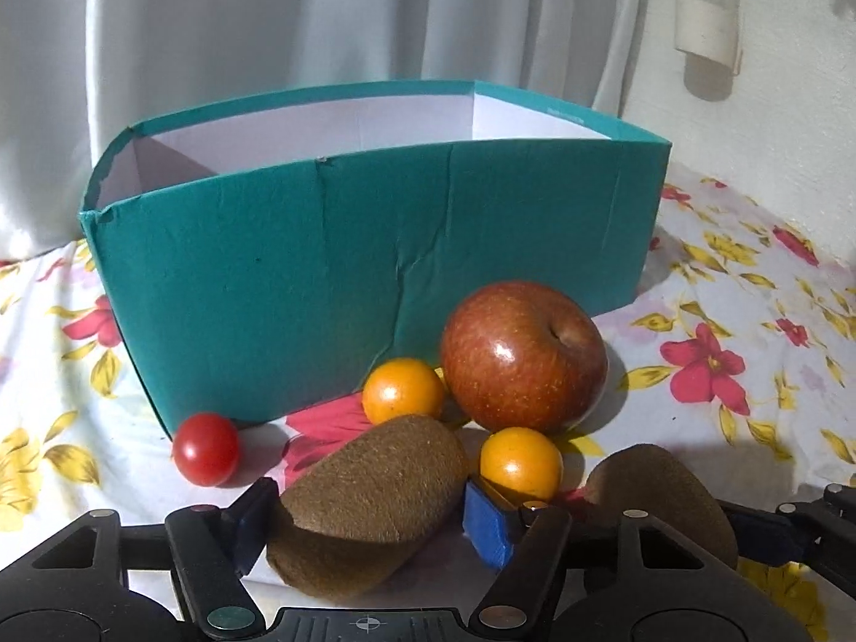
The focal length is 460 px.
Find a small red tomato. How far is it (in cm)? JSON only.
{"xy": [205, 440], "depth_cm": 16.5}
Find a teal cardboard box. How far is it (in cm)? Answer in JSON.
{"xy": [280, 243], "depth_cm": 14.6}
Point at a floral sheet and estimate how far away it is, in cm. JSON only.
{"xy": [14, 421], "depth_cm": 19.7}
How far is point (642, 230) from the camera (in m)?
0.22
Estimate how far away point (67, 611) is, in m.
0.05
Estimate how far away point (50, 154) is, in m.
0.31
